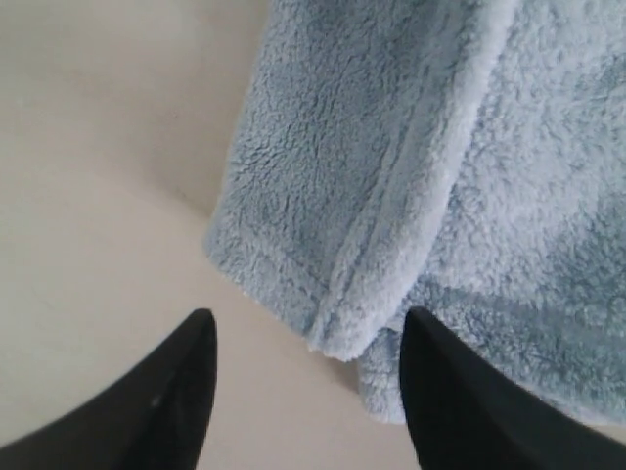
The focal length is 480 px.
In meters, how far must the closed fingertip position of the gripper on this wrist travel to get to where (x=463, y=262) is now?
0.059

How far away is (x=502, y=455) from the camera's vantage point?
6.4 cm

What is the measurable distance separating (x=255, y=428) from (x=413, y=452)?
65 millimetres

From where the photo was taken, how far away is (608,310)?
14.3 centimetres

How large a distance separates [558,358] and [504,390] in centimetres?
7.9

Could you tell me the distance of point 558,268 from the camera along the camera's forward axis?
0.483 ft

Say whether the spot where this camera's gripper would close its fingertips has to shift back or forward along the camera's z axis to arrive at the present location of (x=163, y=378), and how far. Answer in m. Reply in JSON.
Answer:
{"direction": "back", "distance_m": 0.037}

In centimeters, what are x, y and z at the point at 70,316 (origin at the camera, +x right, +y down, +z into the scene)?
(-11.3, 4.9, 22.8)

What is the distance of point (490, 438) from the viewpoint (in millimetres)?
68

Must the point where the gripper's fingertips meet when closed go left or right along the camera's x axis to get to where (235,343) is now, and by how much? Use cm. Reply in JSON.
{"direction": "left", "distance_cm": 3.1}

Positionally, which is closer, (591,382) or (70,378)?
(591,382)

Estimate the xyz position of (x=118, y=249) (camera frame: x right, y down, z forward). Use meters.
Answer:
(-0.083, 0.016, 0.210)

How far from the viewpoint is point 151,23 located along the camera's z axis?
0.182 meters

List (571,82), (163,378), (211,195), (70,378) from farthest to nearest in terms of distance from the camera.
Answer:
(70,378) > (211,195) > (571,82) > (163,378)

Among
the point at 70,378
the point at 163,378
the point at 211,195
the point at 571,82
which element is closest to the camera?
the point at 163,378

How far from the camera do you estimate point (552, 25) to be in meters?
0.130

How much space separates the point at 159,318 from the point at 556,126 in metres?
0.168

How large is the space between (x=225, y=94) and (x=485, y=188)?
0.097 metres

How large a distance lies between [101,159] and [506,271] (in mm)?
163

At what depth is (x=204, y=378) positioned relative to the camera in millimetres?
104

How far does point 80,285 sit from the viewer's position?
0.222 m

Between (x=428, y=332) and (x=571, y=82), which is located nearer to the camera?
(x=428, y=332)

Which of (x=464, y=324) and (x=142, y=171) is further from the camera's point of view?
(x=142, y=171)

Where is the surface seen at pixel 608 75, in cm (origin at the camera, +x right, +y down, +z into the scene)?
(8.1, -3.7, 13.3)

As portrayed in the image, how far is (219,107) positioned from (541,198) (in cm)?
11.4

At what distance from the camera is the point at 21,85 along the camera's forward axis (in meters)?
0.210

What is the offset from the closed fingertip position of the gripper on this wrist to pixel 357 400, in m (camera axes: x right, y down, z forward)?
(0.018, 0.040, 0.065)
